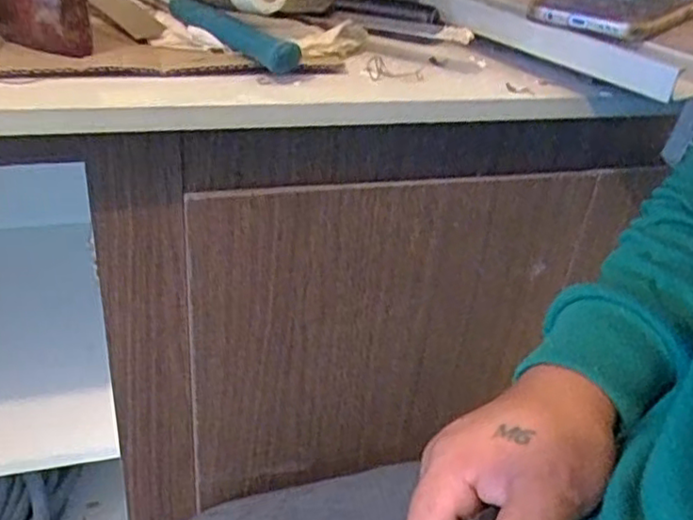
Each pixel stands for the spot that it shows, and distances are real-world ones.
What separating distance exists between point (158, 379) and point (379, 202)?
0.232 m

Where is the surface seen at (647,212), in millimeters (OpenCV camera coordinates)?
(186, -30, 415)

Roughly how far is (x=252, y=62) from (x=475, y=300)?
0.863 ft

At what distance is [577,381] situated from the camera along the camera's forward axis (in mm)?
331

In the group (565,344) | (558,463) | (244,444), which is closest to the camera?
(558,463)

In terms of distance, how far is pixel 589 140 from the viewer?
1.664 feet

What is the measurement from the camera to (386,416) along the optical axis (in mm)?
592

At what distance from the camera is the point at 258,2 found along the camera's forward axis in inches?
16.66

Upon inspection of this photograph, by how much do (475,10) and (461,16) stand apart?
15 millimetres

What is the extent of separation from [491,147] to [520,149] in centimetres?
2.3

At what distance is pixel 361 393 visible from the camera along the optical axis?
57.1 cm

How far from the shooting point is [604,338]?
0.349m

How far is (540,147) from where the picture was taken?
500 millimetres

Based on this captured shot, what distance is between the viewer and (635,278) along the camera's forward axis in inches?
14.68

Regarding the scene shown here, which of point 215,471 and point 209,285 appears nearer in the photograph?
point 209,285

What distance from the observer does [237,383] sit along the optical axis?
1.742 ft

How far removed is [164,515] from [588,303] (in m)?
0.435

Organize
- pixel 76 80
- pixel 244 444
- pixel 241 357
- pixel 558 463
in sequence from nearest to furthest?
pixel 558 463 < pixel 76 80 < pixel 241 357 < pixel 244 444

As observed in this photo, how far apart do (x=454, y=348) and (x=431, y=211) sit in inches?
5.61

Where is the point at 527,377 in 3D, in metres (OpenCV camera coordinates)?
(0.092, 0.060, 0.343)

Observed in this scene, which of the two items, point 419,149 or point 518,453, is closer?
point 518,453

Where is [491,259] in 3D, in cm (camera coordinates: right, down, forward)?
(11.4, -0.1, 52.8)

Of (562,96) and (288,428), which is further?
(288,428)
